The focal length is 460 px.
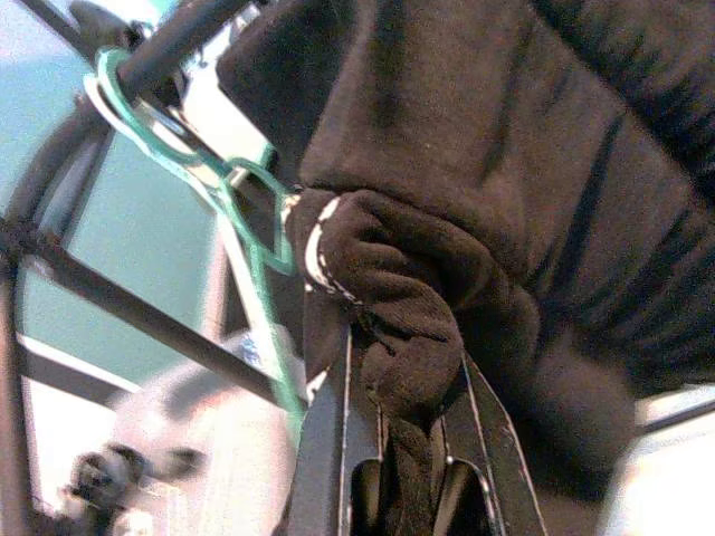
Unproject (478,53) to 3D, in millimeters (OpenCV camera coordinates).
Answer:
(23, -42, 90)

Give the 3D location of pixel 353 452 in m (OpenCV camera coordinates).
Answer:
(-0.001, 0.026, 0.062)

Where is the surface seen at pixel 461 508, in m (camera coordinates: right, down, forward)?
(0.014, 0.035, 0.065)

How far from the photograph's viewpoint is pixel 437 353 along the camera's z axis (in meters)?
0.069

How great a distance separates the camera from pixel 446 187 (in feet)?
0.270

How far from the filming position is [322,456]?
63mm

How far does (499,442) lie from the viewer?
0.216 feet

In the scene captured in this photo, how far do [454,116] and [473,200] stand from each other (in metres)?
0.017

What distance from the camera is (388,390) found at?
6.8cm

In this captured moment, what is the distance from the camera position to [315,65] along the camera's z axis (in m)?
0.098

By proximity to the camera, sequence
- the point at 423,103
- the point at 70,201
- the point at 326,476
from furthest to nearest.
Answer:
the point at 70,201, the point at 423,103, the point at 326,476

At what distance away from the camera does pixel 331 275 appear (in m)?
0.070

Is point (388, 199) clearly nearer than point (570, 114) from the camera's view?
Yes

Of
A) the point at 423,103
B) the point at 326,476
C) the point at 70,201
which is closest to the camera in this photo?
the point at 326,476

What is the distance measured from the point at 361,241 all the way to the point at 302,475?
0.035m

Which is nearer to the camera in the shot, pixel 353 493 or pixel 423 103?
pixel 353 493

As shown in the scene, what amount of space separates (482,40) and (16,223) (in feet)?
1.135

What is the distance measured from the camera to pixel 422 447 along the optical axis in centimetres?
6.9

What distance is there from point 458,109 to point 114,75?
25.5 centimetres

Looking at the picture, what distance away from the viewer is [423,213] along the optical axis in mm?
77

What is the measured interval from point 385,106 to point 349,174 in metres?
0.016

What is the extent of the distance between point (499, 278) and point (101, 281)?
0.400 m

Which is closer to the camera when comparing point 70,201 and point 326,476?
point 326,476
